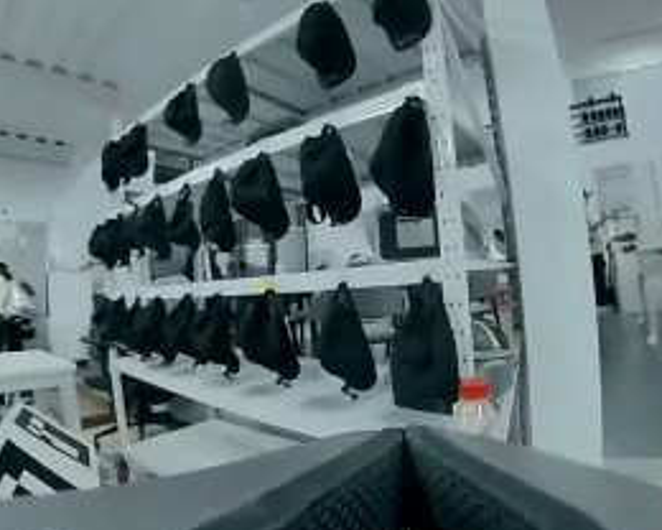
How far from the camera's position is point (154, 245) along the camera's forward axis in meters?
1.58

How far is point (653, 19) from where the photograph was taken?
413.0cm

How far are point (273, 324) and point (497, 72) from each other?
1088 millimetres

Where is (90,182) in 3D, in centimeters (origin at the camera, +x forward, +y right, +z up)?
(448.0, -300.2, 96.7)

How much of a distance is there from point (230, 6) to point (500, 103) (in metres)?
1.96

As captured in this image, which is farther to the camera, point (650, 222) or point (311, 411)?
point (650, 222)

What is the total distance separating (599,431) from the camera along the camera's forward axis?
0.97 metres

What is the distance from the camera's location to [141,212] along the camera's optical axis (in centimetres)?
163.6

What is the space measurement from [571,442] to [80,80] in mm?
4261

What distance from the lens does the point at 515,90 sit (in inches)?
43.09

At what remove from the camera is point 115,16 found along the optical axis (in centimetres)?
228.7

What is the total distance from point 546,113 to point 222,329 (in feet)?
4.13

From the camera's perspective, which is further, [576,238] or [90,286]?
[90,286]

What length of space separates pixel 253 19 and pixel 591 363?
279.7 cm

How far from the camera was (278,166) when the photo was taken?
1329 mm

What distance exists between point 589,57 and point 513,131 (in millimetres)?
6670

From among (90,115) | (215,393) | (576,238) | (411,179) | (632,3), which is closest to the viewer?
(411,179)

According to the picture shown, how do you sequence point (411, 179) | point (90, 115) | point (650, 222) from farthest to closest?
1. point (90, 115)
2. point (650, 222)
3. point (411, 179)

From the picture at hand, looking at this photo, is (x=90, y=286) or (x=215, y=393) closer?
(x=215, y=393)

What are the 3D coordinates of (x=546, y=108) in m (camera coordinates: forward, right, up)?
(1.042, 0.675, 0.504)

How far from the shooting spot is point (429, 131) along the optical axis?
80.4 cm

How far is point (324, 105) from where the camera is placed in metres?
1.80

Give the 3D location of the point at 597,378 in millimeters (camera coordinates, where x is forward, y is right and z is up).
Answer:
(979, 794, -364)
